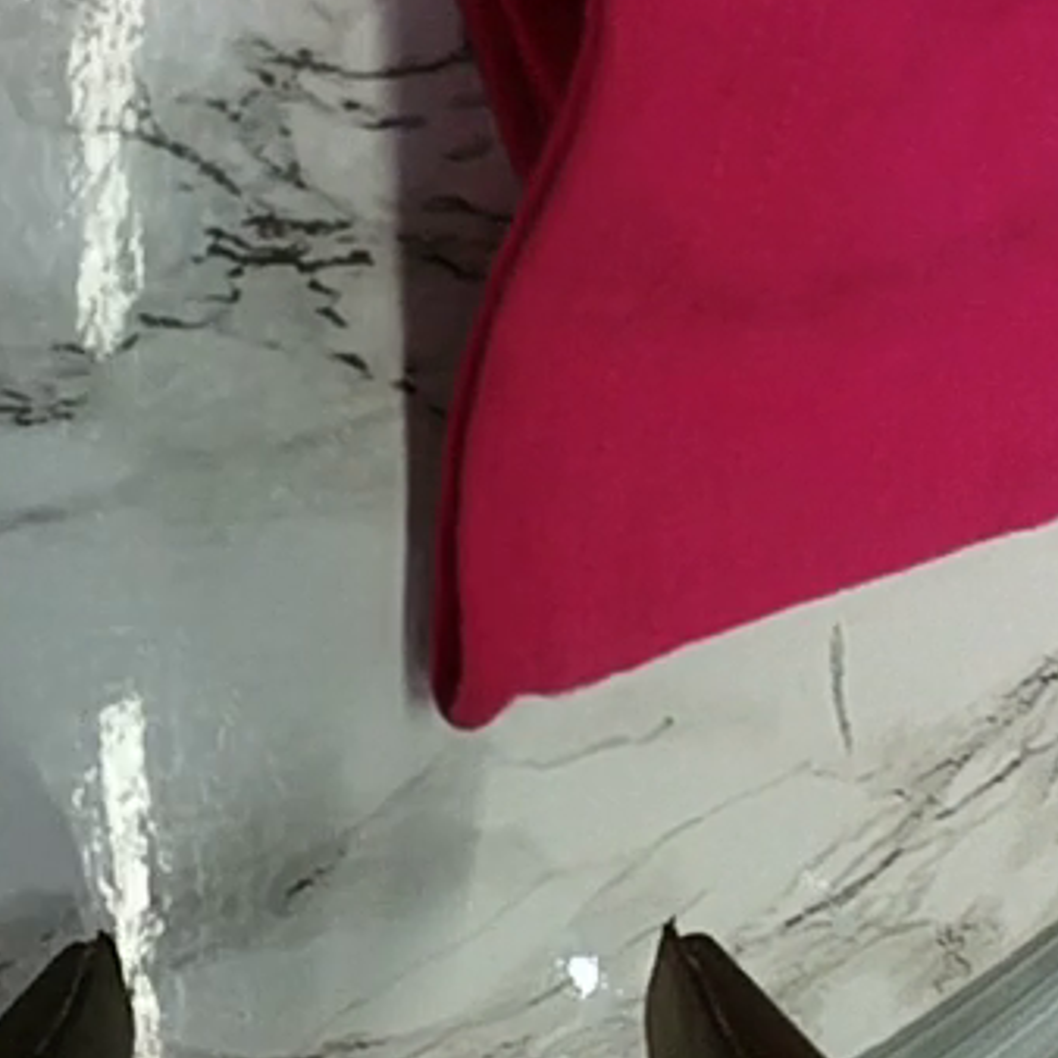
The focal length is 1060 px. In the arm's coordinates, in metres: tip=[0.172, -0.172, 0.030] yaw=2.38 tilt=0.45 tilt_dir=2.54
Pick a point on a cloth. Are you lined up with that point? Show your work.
Cloth: pixel (1037, 220)
Where the gripper would land: (305, 864)
Gap right in the picture ≈ 0.105 m
Gap up in the picture ≈ 0.067 m
Picture right, in the arm's axes = (cos(yaw), sin(yaw)) = (cos(2.38), sin(2.38)) = (-0.724, 0.690)
Picture up, in the arm's axes = (-sin(yaw), cos(yaw)) = (-0.690, -0.724)
Move = gap right × picture right + gap up × picture up = 0.105 × (-0.724, 0.690) + 0.067 × (-0.690, -0.724) = (-0.122, 0.024) m
Goal = tip + move = (0.172, -0.172) + (-0.122, 0.024) = (0.050, -0.148) m
Length of the move = √((-0.122)² + 0.024²) = 0.124 m
Lined up (within 0.02 m)? 0.124 ≥ 0.02, so no
